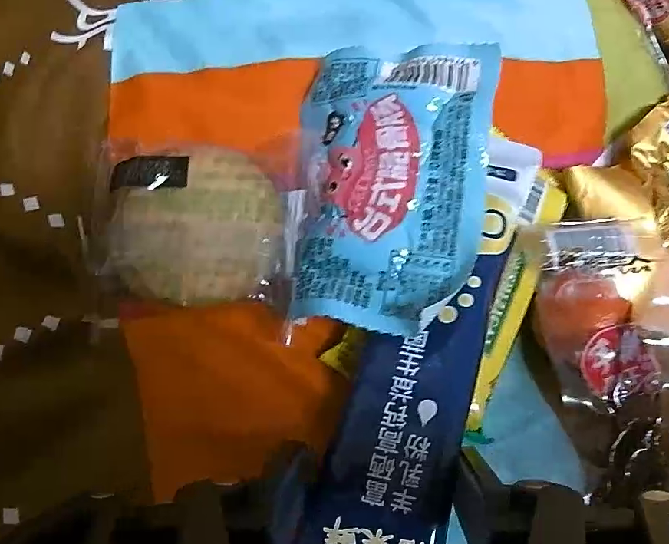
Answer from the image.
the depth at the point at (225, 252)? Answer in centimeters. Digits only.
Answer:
15.6
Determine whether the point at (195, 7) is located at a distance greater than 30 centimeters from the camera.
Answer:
no
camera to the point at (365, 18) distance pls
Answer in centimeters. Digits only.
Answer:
19.4
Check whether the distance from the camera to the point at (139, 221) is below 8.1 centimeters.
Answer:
no
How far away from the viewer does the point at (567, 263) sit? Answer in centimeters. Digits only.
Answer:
17.5
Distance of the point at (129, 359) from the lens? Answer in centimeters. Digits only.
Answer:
15.7
